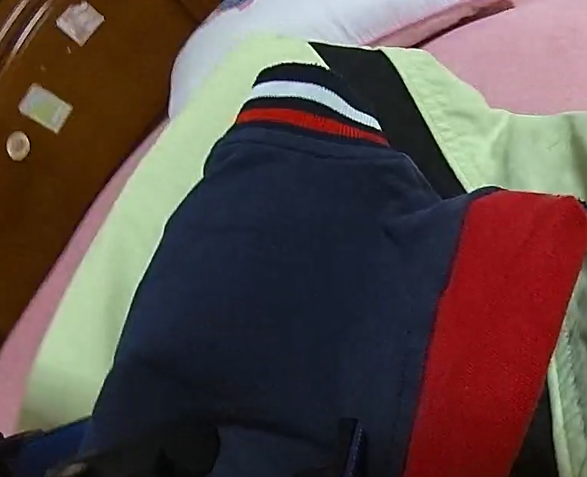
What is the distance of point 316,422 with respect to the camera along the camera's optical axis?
121 millimetres

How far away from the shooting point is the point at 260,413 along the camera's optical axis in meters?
0.129

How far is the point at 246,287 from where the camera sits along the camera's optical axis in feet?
0.469

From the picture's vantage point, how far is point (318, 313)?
0.131 meters

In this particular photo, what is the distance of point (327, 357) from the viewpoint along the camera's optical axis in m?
0.125

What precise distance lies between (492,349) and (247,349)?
7.2 centimetres

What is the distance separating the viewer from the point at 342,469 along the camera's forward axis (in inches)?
3.37

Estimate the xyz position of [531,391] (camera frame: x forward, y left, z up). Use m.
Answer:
(0.081, -0.046, -0.030)

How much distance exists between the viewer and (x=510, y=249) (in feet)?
0.308

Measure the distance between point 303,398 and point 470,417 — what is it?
0.053 metres

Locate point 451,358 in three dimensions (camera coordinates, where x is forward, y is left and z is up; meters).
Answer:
(0.091, -0.032, -0.024)

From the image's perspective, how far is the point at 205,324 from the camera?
0.467 feet

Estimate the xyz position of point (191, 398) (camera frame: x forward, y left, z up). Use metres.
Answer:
(0.137, 0.033, -0.047)

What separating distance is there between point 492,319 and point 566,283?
0.018m

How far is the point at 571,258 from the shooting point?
0.088m
